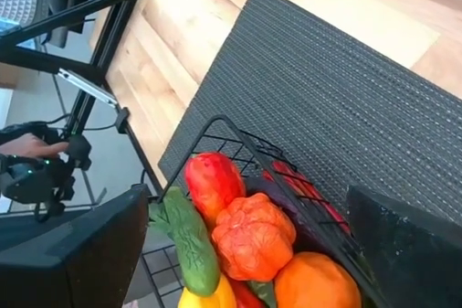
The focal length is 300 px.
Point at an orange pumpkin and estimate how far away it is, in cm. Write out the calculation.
Pixel: (254, 233)
Endpoints: (223, 270), (279, 210)
Size in the image = √((279 − 223)² + (270 − 210)²) = 82 px
Physical size ≈ 7.4 cm
Depth = focal length × physical size ÷ size in the image = 300 × 7.4 ÷ 82 = 27.1 cm
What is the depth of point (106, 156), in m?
2.562
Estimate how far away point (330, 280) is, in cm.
24.8
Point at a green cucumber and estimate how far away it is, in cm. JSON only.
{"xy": [196, 245], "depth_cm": 26.2}
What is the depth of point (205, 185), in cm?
30.0
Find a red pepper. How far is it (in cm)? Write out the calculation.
Pixel: (215, 183)
Endpoints: (199, 154), (226, 207)
Size in the image = √((226 − 199)² + (207 − 154)²) = 59 px
Physical size ≈ 6.2 cm
Depth = focal length × physical size ÷ size in the image = 300 × 6.2 ÷ 59 = 31.5 cm
